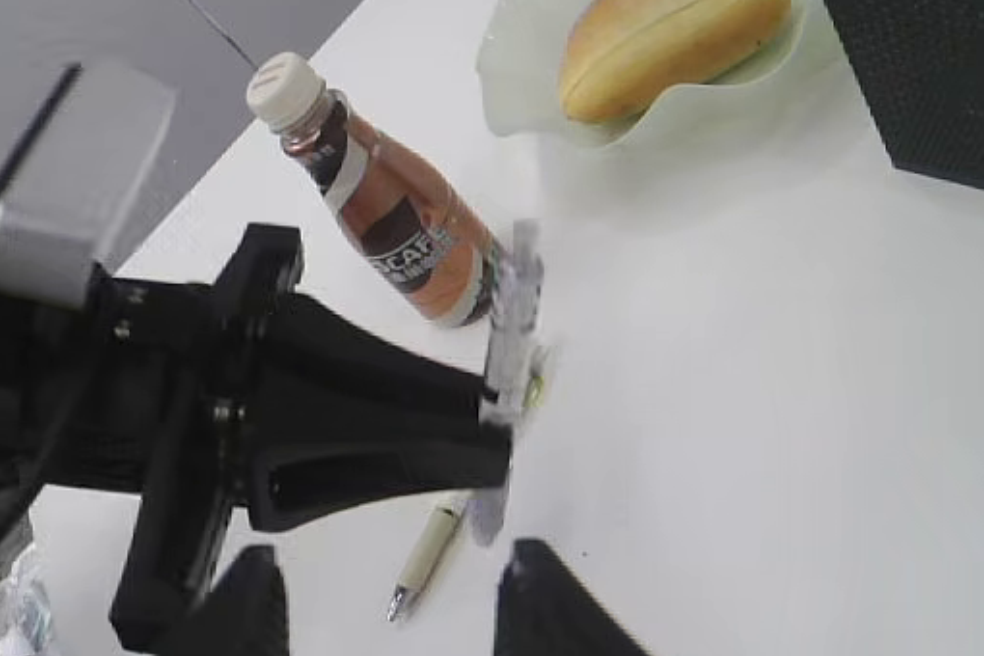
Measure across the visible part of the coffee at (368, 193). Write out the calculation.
Physical span ≈ 5.0 cm
Opposite edges: (338, 224), (412, 150)
Span in the image = √((412 - 338)² + (224 - 150)²) = 105 px
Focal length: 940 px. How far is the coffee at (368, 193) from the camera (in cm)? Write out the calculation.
Distance from the camera = focal length · physical span / span in the image = 940 · 5.0 / 105 = 44.8 cm
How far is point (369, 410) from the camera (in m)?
0.254
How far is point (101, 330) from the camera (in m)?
0.258
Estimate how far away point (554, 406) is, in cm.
43.8
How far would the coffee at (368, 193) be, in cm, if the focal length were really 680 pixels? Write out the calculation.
Distance from the camera = focal length · physical span / span in the image = 680 · 5.0 / 105 = 32.4 cm
